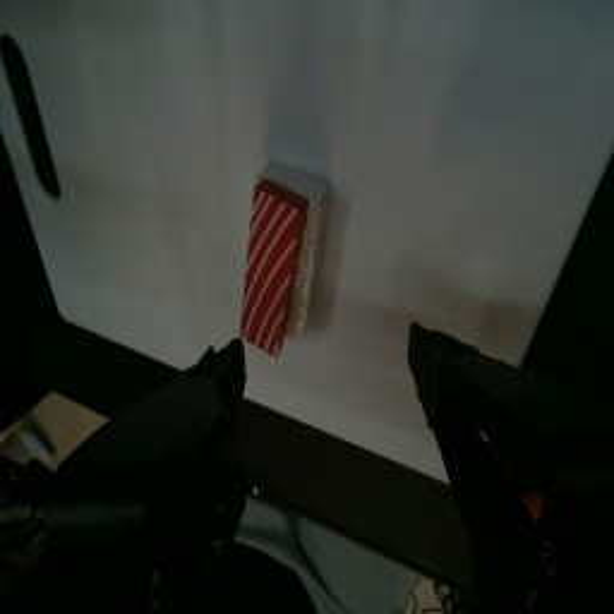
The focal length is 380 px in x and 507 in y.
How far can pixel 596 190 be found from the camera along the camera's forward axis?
0.538ft

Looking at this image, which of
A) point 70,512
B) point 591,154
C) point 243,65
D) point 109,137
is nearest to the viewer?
point 70,512

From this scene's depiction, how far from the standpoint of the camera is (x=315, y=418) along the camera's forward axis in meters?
0.277

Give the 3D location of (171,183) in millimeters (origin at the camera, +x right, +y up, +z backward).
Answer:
(-85, 57, -233)

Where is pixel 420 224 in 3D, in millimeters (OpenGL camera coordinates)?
(58, 32, -196)

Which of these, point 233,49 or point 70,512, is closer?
point 70,512

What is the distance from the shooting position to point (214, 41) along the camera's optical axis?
19.1 cm

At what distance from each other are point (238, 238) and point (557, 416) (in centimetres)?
18.8

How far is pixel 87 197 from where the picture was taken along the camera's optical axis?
26.3 cm

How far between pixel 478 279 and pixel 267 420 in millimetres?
177

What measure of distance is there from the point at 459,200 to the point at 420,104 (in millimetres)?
40

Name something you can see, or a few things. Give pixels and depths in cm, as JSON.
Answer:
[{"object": "assembled sushi salmon", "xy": [284, 260], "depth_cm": 19.3}, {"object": "white board", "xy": [456, 169], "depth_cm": 17.9}]

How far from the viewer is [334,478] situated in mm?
302

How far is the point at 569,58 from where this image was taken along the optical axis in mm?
149

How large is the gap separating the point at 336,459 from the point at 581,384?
0.541 ft

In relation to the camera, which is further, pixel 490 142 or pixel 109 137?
pixel 109 137

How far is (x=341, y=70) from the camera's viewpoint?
178mm

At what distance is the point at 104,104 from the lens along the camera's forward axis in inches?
8.91
